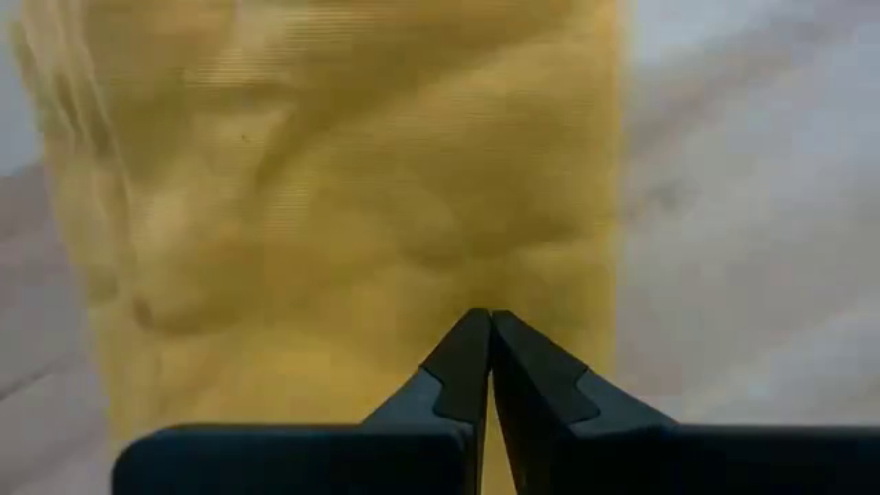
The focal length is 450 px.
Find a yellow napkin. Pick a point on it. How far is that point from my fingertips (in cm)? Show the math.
Where the fingertips would meet: at (484, 329), depth ≈ 11.0 cm
Yellow napkin: at (332, 160), depth ≈ 10.6 cm
Ahead = object depth − fingertip depth = 10.6 − 11.0 = -0.4 cm
Right of the fingertips ≈ -3.7 cm
Down from the fingertips ≈ -4.1 cm
Total distance = √(ahead² + right² + down²) = √((-0.4)² + (-3.7)² + (-4.1)²) = 5.5 cm
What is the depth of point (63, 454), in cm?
11.4
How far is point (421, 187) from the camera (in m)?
0.109
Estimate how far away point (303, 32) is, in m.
0.095
